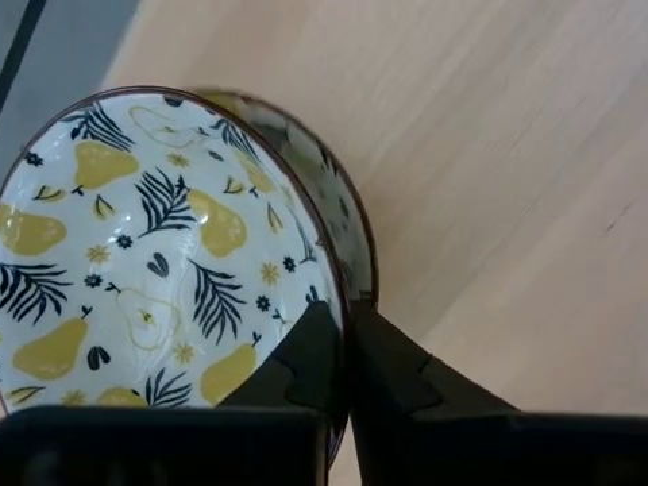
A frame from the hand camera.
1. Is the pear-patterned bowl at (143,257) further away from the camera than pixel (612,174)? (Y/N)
N
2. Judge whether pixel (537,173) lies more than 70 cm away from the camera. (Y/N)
N
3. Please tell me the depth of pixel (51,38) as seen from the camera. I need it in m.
1.209 m
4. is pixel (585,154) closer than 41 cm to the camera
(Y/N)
Y
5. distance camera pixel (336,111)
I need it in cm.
34.2 cm
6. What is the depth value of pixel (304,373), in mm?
67 mm
